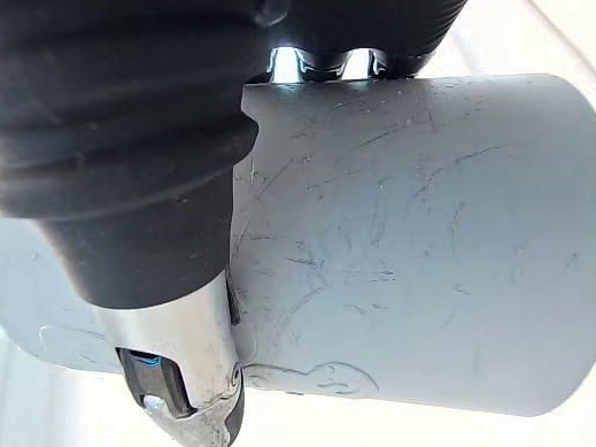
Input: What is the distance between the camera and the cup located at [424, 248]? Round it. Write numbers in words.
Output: Seven centimetres
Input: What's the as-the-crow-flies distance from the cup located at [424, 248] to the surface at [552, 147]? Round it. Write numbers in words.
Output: Four centimetres
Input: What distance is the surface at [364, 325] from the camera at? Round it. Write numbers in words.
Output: Eight centimetres
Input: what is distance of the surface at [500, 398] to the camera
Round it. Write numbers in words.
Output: Eight centimetres
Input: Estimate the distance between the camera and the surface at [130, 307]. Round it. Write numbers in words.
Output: Six centimetres
